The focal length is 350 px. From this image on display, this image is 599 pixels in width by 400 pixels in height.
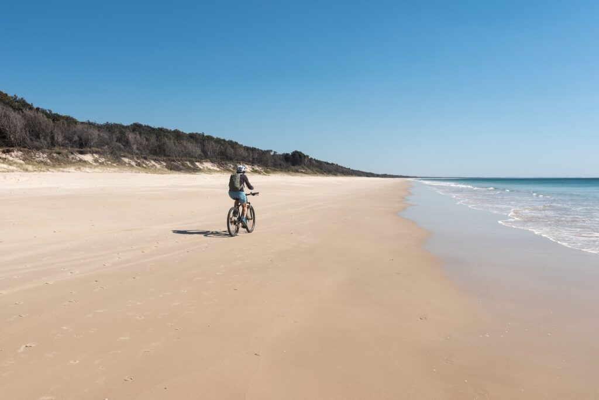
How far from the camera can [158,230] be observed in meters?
9.49

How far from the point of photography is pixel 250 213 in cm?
1034

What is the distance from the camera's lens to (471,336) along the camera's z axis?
3.78m

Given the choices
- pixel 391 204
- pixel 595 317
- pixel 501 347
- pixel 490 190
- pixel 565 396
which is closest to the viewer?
pixel 565 396

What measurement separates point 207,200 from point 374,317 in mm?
14950

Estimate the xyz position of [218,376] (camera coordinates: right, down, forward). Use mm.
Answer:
(-676, 1476, 2896)

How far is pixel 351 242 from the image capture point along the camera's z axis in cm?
895

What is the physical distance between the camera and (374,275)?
20.0 feet

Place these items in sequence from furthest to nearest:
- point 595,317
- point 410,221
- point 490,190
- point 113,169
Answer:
point 490,190 → point 113,169 → point 410,221 → point 595,317

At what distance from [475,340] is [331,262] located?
3.40 m

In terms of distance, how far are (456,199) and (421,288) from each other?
24.9 m

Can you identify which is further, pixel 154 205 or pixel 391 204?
pixel 391 204

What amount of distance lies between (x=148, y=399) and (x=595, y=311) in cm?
537

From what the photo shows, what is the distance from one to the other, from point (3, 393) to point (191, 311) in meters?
1.86

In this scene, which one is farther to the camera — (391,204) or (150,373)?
(391,204)

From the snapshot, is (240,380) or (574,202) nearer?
(240,380)

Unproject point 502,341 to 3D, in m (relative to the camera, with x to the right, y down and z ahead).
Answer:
(2.14, 1.49, 3.66)

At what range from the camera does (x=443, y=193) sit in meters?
36.9

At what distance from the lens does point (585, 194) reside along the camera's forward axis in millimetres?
36469

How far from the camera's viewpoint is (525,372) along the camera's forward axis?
3059 mm

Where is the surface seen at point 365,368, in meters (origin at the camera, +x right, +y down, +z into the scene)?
(0.58, 1.49, 3.08)

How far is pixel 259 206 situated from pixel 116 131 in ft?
177

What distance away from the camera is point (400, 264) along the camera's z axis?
275 inches
